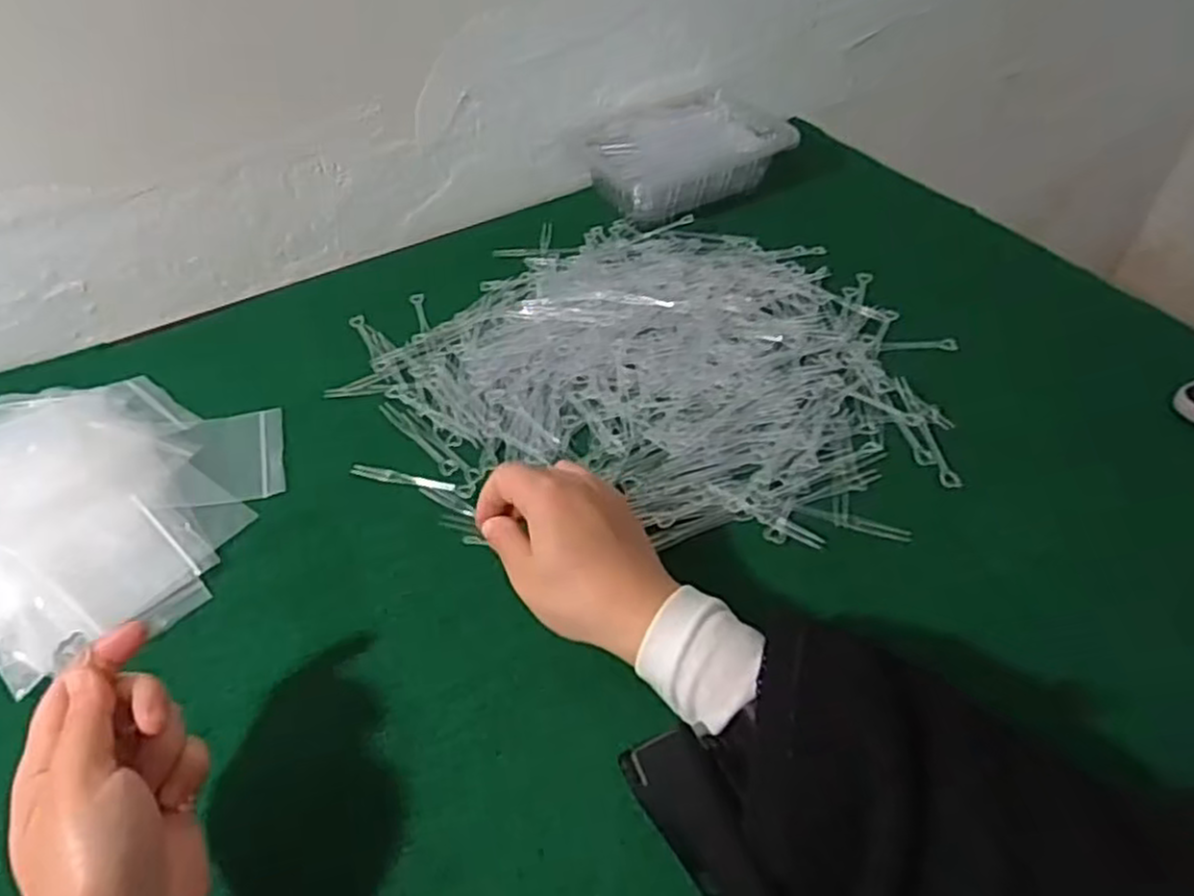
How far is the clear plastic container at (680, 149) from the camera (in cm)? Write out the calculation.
Endpoints: (600, 193), (789, 123)
Physical size: about 18.7 cm
Size in pixels = sqrt((789 - 600)^2 + (193 - 123)^2) = 202 px
Focal length: about 770 px
Distance = focal length * physical size / size in pixels = 770 * 18.7 / 202 = 71.3 cm
